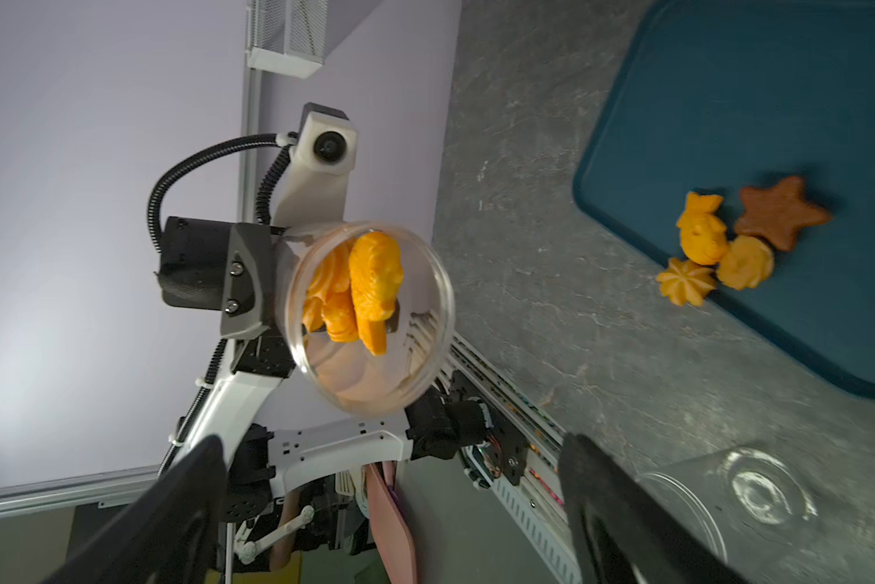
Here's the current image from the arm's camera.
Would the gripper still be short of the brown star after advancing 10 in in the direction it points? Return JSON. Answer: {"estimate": false}
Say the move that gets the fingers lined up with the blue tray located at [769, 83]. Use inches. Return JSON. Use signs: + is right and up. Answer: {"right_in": 12, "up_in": 2}
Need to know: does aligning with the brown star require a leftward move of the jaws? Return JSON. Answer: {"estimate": false}
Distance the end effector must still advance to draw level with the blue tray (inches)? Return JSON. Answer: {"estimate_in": 10}
